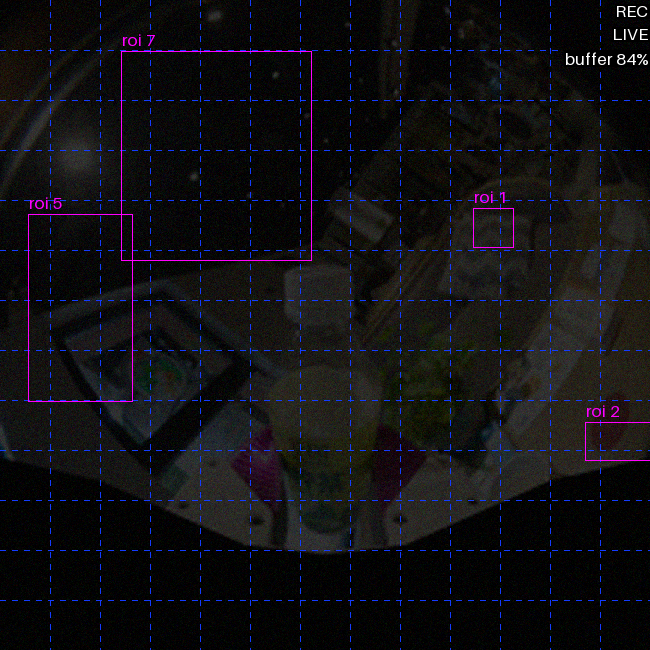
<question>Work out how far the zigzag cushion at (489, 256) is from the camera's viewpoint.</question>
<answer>0.96 meters</answer>
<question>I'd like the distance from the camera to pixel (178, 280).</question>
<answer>1.91 meters</answer>
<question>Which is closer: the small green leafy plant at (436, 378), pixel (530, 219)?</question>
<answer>The small green leafy plant at (436, 378)</answer>
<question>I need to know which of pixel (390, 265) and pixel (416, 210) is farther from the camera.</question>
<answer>Pixel (416, 210)</answer>
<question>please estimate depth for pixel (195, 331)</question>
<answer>1.71 meters</answer>
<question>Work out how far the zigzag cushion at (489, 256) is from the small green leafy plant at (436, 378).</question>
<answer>0.87 meters</answer>
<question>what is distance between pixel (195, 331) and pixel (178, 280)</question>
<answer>0.58 meters</answer>
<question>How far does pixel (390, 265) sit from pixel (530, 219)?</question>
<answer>2.95 meters</answer>
